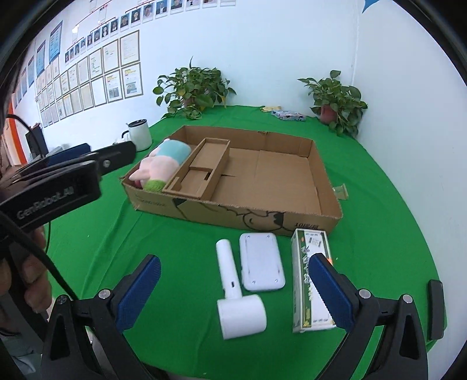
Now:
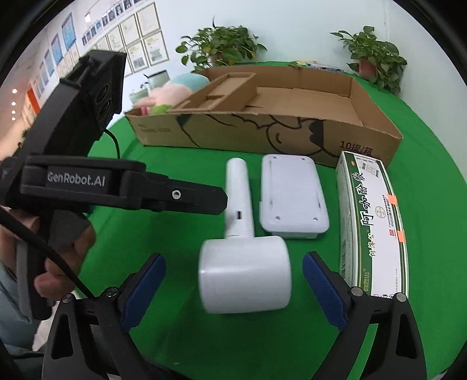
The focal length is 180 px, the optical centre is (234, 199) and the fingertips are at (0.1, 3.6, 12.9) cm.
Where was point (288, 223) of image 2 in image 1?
[260, 285]
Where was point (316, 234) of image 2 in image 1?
[277, 289]
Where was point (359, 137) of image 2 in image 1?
[309, 220]
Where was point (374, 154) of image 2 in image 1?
[320, 227]
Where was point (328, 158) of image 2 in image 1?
[286, 232]
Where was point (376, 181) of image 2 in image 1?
[317, 251]
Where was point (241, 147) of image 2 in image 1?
[222, 224]
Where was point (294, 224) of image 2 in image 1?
[264, 285]
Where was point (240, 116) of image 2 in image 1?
[224, 207]
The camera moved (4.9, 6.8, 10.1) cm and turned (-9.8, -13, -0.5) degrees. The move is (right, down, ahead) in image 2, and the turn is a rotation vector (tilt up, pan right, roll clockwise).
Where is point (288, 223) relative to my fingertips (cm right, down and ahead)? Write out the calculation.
Match in image 1: (260, 285)
Lens distortion: too large to triangulate
Depth by eye ≈ 15.9 cm
Right of the camera ≈ 5.0 cm
Down from the camera ≈ 2.2 cm
From the fingertips = (right, down, depth) − fingertips = (5.0, 2.2, 15.9) − (0.1, 3.6, 12.9) = (4.9, -1.4, 3.0) cm
Between the fingers? no
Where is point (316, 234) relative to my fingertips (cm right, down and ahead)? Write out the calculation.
Match in image 1: (277, 289)
Lens distortion: too large to triangulate
Depth by eye ≈ 15.9 cm
Right of the camera ≈ 8.0 cm
Down from the camera ≈ 3.4 cm
From the fingertips = (right, down, depth) − fingertips = (8.0, 3.4, 15.9) − (0.1, 3.6, 12.9) = (7.9, -0.2, 3.0) cm
Between the fingers? no
